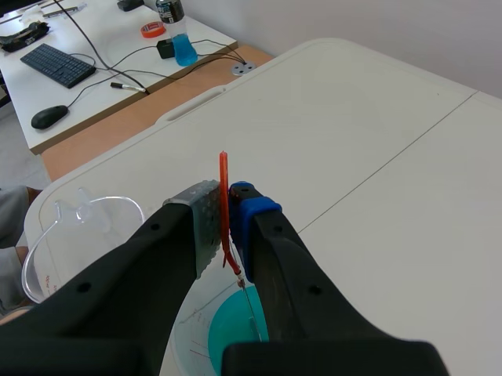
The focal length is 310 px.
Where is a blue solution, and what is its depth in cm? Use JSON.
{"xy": [185, 55], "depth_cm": 93.1}
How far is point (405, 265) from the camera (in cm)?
28.3
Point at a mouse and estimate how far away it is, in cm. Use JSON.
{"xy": [51, 115], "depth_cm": 84.9}
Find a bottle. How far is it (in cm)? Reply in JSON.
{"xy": [178, 33], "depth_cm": 89.2}
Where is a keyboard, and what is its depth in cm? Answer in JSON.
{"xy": [67, 70], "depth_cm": 101.3}
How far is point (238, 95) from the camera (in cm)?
46.2
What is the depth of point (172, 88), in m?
0.893
